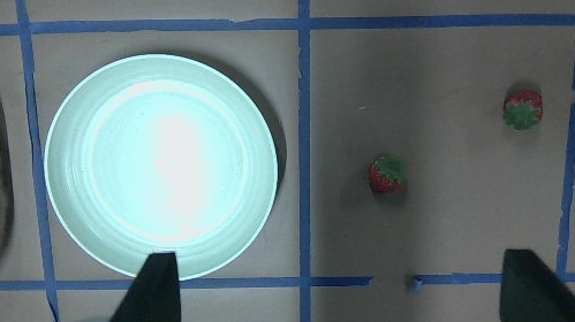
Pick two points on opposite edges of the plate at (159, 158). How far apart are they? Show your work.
Real span ~ 19.8 cm
Edges: (44, 158), (277, 173)
Span in the image = sqrt((277 - 44)**2 + (173 - 158)**2) = 233 px
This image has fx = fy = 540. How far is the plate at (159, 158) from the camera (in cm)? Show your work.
Distance from the camera = focal length * real span / span in the image = 540 * 19.8 / 233 = 45.9 cm
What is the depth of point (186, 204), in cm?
48.0
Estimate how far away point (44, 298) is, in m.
0.506
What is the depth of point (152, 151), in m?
0.471
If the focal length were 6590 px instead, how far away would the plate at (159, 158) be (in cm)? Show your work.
Distance from the camera = focal length * real span / span in the image = 6590 * 19.8 / 233 = 560.0 cm
